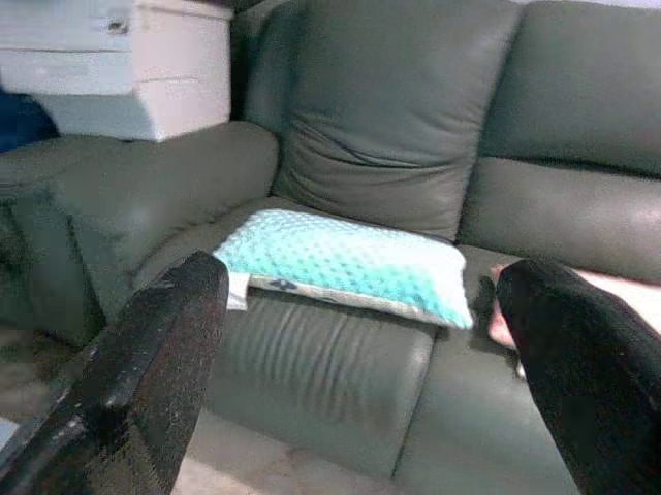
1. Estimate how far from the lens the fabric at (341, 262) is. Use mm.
About 716 millimetres.
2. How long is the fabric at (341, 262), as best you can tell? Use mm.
About 419 millimetres.
